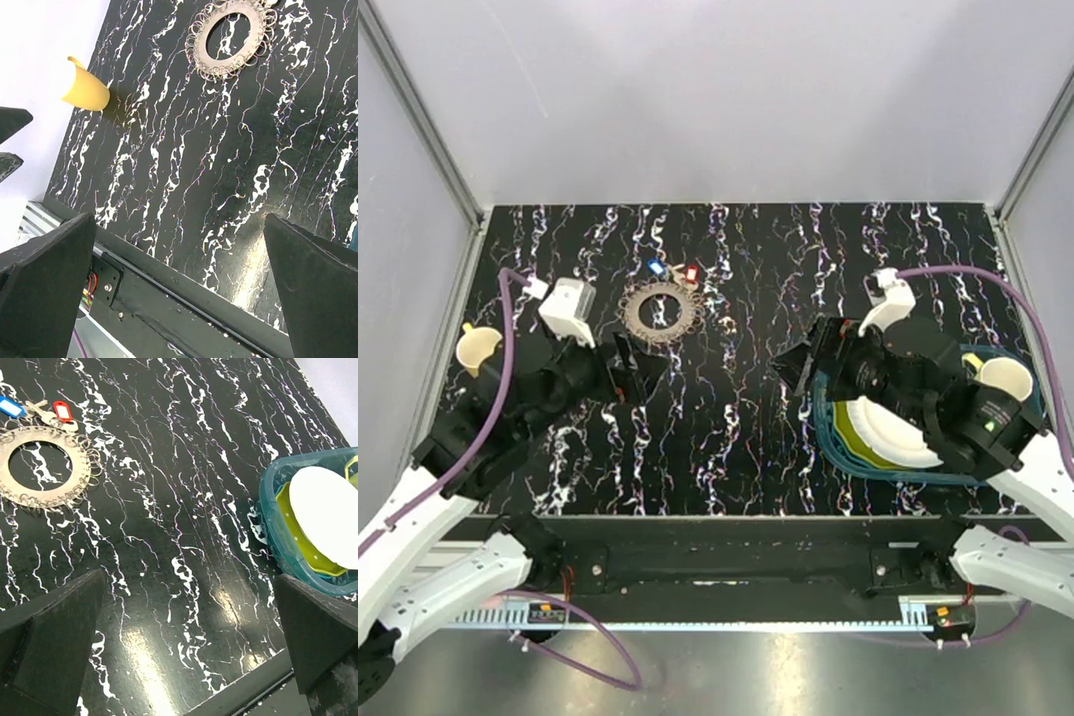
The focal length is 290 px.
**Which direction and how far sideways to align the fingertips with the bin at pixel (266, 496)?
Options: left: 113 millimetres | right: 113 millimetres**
right: 113 millimetres

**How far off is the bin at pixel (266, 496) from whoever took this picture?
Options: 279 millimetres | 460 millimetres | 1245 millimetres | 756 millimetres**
460 millimetres

